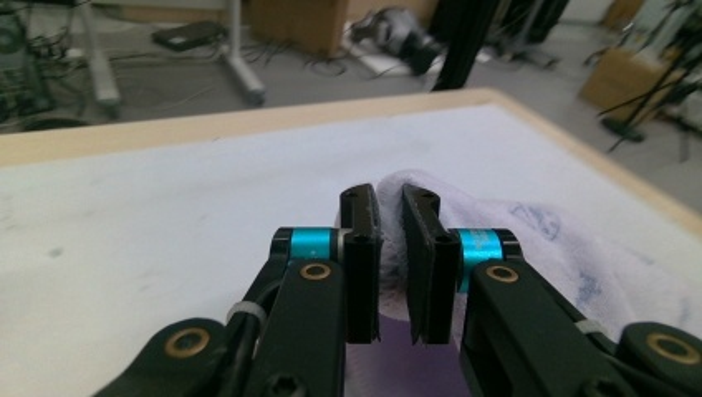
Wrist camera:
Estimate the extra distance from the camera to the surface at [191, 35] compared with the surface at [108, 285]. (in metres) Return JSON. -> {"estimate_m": 1.7}
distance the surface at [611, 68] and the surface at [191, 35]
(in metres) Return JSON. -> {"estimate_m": 2.7}
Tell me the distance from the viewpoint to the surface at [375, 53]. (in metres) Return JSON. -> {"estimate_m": 2.3}
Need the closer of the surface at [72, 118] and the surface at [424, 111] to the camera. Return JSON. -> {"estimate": "surface at [424, 111]"}
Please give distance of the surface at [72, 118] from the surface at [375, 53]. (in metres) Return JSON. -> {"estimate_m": 1.7}
